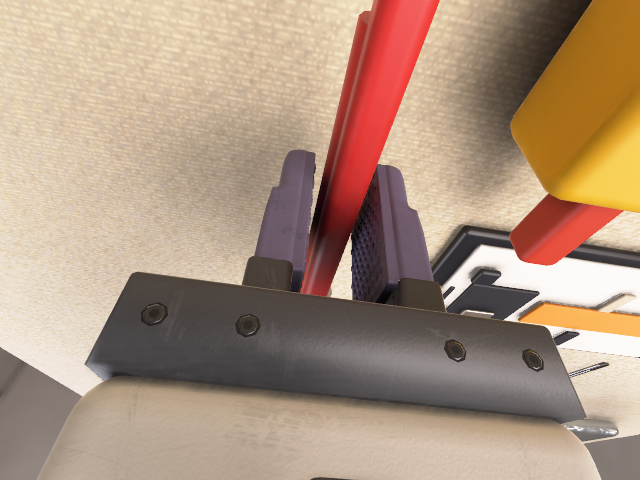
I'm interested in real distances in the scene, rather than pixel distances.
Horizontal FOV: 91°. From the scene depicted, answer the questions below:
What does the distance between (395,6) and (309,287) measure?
0.106 meters

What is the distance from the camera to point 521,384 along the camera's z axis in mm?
64

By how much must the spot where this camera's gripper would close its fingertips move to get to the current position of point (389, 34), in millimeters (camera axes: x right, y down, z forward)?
(8, -23, -66)

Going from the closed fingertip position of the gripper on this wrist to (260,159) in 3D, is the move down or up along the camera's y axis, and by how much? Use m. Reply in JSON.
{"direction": "up", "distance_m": 0.026}

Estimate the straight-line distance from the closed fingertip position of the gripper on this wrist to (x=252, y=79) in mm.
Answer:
66

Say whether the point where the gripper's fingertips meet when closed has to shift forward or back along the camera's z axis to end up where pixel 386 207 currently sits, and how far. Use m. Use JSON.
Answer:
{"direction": "back", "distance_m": 0.028}

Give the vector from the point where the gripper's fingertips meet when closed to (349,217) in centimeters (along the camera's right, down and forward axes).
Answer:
(0.3, 1.1, -2.5)

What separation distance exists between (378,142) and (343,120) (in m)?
0.013

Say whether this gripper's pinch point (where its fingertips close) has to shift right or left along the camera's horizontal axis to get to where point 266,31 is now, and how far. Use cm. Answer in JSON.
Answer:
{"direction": "left", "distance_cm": 2.8}

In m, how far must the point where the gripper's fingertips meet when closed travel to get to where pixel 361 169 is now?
0.041

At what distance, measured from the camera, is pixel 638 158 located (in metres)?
0.093

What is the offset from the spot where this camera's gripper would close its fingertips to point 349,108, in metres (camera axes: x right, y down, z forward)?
(0.001, -0.015, -0.050)

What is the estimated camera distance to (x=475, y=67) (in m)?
0.133

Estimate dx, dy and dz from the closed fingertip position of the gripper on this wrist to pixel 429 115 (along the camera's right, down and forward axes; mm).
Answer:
(46, -41, 21)

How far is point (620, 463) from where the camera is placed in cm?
198.6

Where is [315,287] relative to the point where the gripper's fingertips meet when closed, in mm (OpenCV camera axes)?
(-8, 40, 10)

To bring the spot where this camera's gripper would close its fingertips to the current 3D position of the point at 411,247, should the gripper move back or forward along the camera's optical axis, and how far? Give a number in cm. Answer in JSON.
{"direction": "back", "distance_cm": 3.9}

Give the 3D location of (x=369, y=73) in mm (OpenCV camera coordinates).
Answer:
(11, -37, 70)

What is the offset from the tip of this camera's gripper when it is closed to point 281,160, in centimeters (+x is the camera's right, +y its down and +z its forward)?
(-2.8, -2.6, 4.5)
